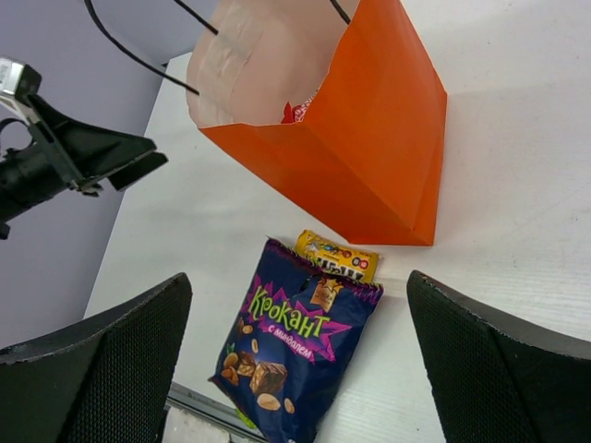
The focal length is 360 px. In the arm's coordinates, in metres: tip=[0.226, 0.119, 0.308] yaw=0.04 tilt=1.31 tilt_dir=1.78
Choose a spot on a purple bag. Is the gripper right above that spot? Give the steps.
Purple bag: at (295, 351)
Spot straight below the gripper: (455, 333)
Error right in the picture ~ -0.166 m
Error up in the picture ~ -0.015 m
Picture right, in the arm's axes = (cos(yaw), sin(yaw)) = (cos(0.04), sin(0.04)) = (0.999, 0.040)
Picture up, in the arm's axes = (-sin(yaw), cos(yaw)) = (-0.040, 0.999)
Move = error right * picture right + error up * picture up = -0.166 * (0.999, 0.040) + (-0.015) * (-0.040, 0.999) = (-0.165, -0.022) m
New position = tip + move = (0.226, 0.119) + (-0.165, -0.022) = (0.061, 0.097) m
Distance to move = sqrt((-0.165)**2 + (-0.022)**2) = 0.166 m
Lined up (within 0.02 m)? 0.166 >= 0.02, so no
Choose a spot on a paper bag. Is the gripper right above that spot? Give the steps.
Paper bag: at (360, 148)
Spot straight below the gripper: (455, 333)
Error right in the picture ~ -0.009 m
Error up in the picture ~ 0.117 m
Picture right, in the arm's axes = (cos(yaw), sin(yaw)) = (cos(0.04), sin(0.04)) = (0.999, 0.040)
Picture up, in the arm's axes = (-sin(yaw), cos(yaw)) = (-0.040, 0.999)
Move = error right * picture right + error up * picture up = -0.009 * (0.999, 0.040) + 0.117 * (-0.040, 0.999) = (-0.014, 0.117) m
New position = tip + move = (0.226, 0.119) + (-0.014, 0.117) = (0.212, 0.236) m
Distance to move = sqrt((-0.014)**2 + 0.117**2) = 0.118 m
Lined up (within 0.02 m)? 0.118 >= 0.02, so no
